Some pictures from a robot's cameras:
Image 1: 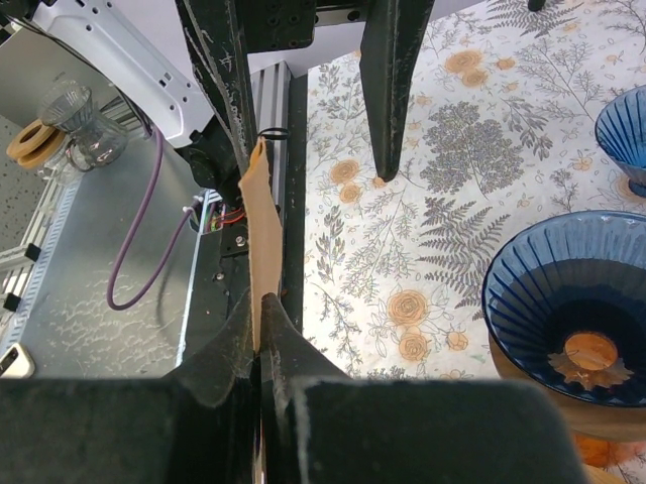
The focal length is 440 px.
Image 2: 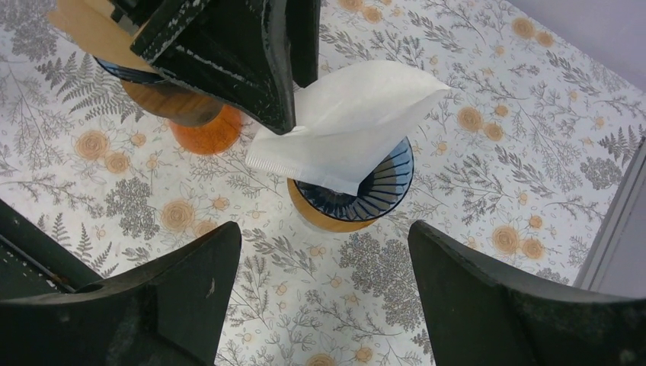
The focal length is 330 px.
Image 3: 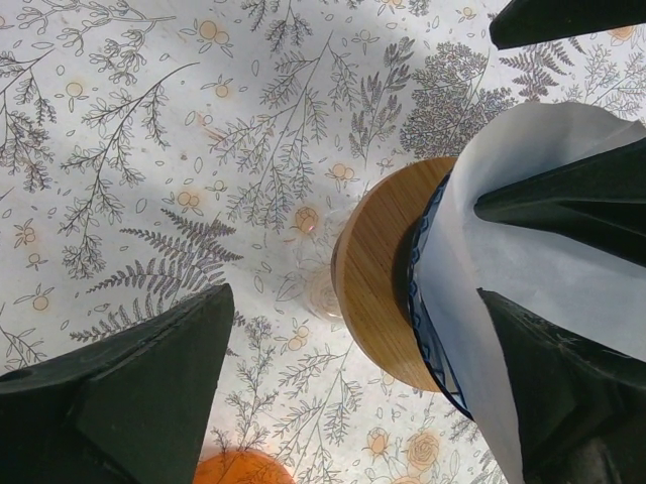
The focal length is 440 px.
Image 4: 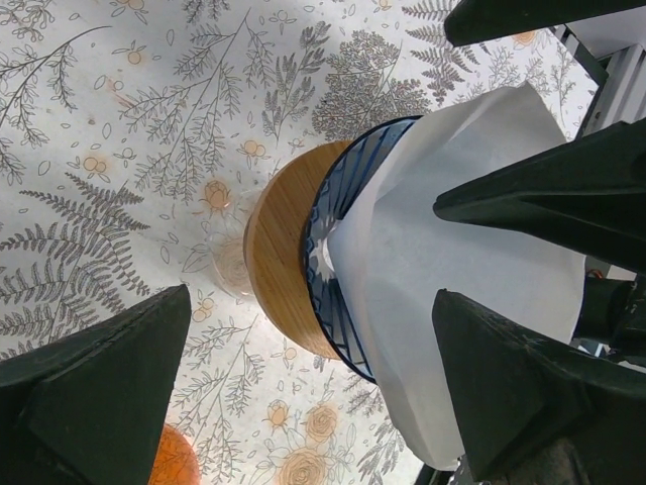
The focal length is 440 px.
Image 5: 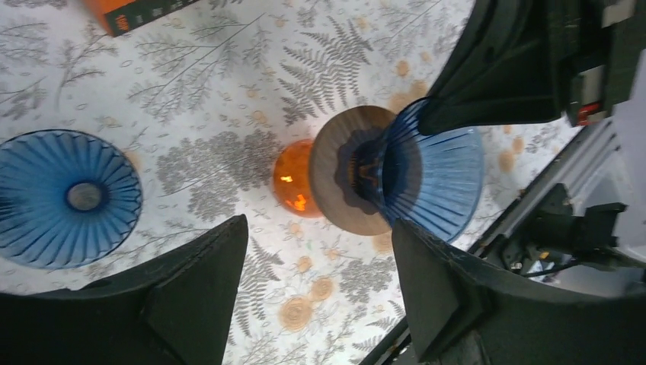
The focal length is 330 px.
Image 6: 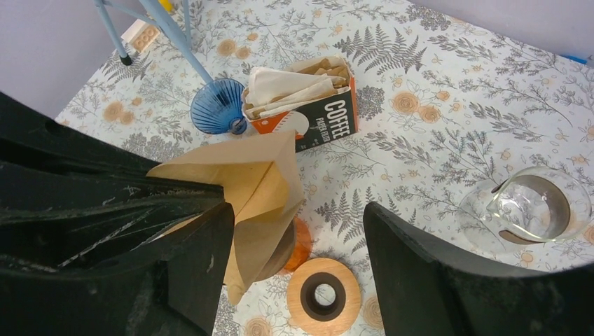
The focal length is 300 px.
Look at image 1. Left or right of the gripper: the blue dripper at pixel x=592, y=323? right
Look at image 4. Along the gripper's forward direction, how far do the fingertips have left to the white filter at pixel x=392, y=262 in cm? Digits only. 0.7
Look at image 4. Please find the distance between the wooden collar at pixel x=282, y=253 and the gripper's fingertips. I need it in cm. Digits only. 4.0
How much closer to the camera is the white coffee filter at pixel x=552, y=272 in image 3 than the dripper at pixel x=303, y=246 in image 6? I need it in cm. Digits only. 29.6
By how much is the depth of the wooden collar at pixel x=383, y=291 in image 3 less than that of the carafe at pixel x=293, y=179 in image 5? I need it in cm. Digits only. 17.6
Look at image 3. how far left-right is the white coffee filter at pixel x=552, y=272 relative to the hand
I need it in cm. right by 7.1
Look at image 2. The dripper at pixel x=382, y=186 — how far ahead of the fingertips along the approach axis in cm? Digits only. 9.6
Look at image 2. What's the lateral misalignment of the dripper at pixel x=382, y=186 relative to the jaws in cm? right by 4.8
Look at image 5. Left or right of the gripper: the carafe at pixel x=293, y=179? left
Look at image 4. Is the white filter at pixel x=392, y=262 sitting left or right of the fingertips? right
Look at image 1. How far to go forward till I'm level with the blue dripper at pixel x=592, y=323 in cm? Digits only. 4.4
